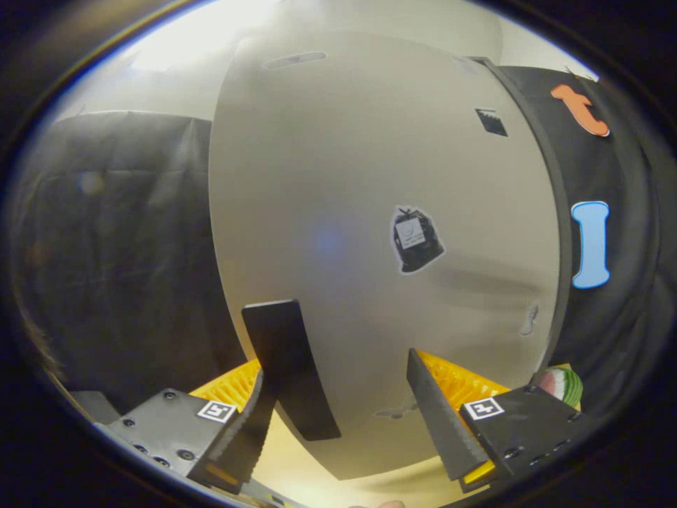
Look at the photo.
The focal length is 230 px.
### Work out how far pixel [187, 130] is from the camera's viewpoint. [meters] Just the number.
0.711

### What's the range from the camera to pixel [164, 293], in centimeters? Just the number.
61.4

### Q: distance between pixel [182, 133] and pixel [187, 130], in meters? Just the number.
0.037

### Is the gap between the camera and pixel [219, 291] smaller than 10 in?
nope

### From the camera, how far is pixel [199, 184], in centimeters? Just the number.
78.4

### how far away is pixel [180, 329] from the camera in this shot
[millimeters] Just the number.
630

